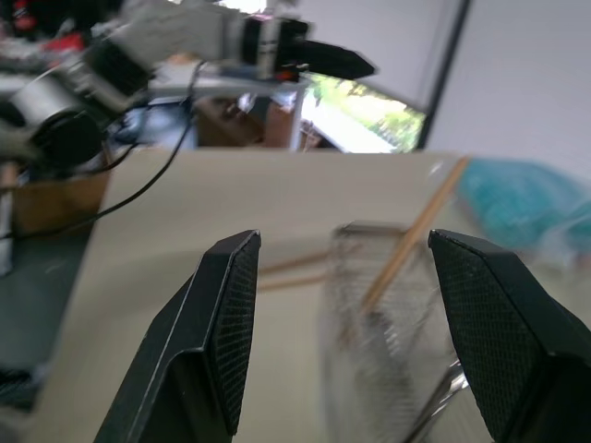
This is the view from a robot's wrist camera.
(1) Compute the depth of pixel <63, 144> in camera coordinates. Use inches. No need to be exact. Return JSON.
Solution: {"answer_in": 13}
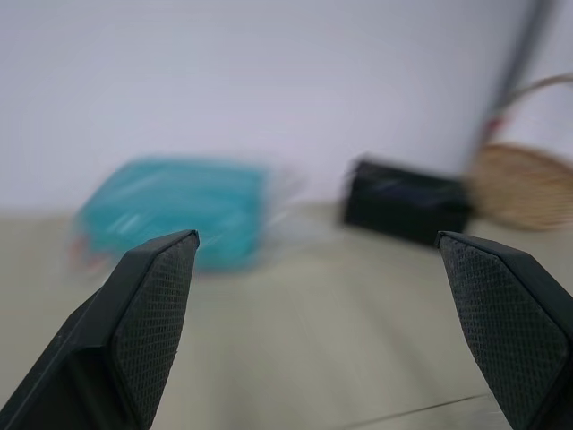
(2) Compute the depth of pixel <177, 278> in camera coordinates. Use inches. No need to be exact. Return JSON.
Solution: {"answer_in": 3}
